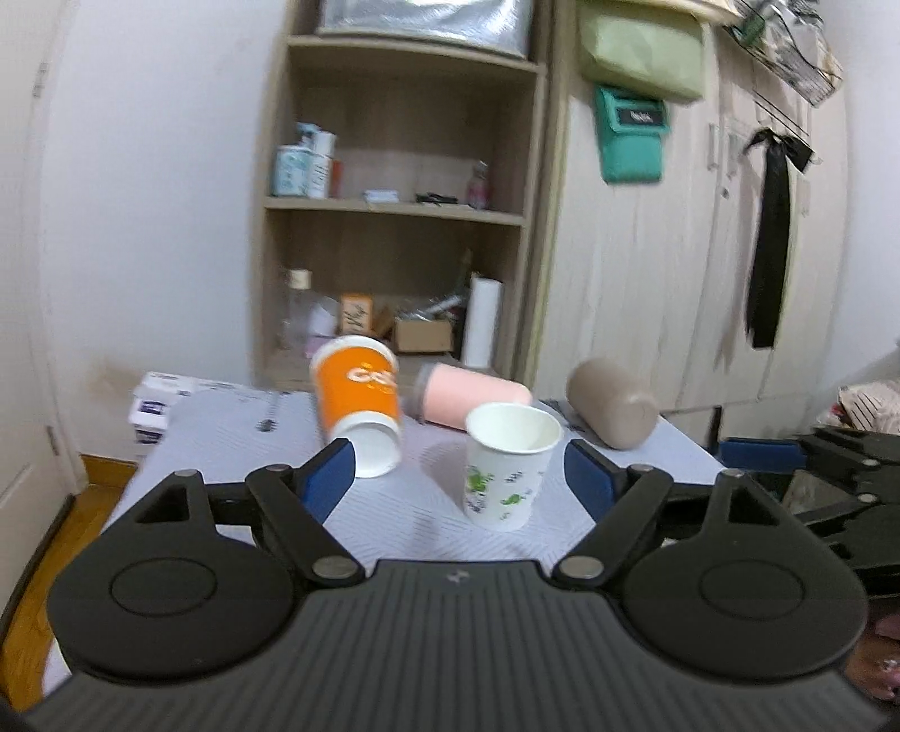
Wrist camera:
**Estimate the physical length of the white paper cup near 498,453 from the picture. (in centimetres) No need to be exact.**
10 cm

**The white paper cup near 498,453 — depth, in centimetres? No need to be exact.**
27 cm

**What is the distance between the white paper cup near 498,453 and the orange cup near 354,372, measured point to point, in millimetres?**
175 mm

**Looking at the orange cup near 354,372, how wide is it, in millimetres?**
76 mm

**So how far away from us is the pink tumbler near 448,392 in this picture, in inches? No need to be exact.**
17 in

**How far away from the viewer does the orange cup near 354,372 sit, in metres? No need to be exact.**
0.39 m

